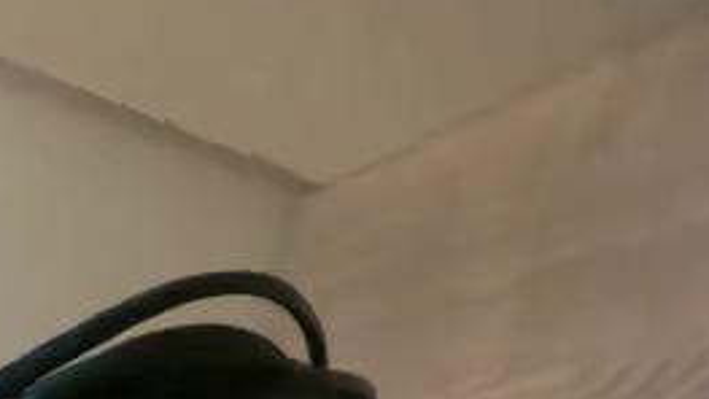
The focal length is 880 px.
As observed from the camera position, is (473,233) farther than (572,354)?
Yes

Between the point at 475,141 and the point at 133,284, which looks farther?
the point at 133,284

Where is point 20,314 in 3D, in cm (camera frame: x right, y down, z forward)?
(-36.2, 12.5, 91.8)

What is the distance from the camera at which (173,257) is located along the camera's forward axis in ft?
3.409

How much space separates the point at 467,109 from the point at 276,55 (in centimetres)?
19.4

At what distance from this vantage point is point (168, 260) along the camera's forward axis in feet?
3.391

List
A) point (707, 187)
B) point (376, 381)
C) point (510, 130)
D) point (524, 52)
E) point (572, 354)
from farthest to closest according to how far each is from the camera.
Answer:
1. point (376, 381)
2. point (510, 130)
3. point (524, 52)
4. point (572, 354)
5. point (707, 187)

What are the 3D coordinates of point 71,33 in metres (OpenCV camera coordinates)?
(-0.278, -0.163, 0.826)

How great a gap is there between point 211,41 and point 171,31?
0.128 ft

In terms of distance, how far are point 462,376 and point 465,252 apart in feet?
0.376

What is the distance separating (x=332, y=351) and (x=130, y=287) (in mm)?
245

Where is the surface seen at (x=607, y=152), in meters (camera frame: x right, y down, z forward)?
(0.194, -0.038, 0.709)

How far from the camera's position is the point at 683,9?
26.83 inches

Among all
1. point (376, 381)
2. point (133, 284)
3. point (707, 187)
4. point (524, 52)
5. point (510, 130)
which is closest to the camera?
point (707, 187)

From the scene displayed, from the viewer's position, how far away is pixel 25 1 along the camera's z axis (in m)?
0.779

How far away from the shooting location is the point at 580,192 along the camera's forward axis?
2.357 feet

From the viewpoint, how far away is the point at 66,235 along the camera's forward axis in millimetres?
969

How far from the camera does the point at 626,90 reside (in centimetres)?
70.7

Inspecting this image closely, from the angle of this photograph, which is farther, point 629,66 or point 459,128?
point 459,128

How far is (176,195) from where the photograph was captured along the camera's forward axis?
1059 millimetres

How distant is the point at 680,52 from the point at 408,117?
0.944ft

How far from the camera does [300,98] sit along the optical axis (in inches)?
34.79

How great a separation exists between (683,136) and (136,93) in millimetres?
547
